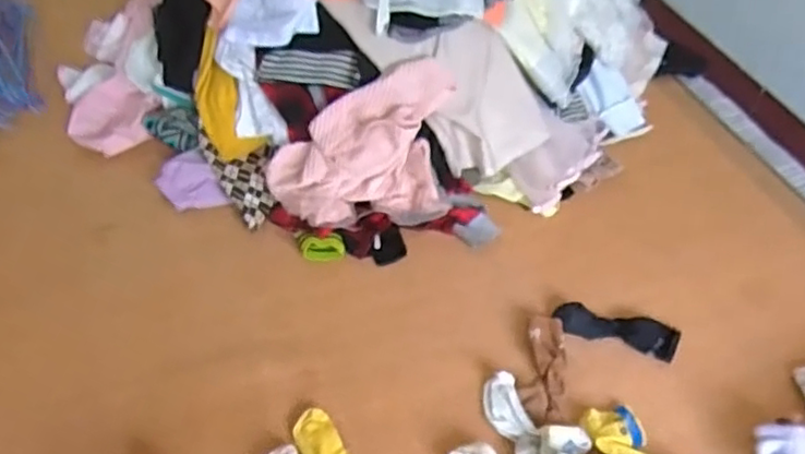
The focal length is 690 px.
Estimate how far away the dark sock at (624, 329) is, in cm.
101.7
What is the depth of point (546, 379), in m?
0.962
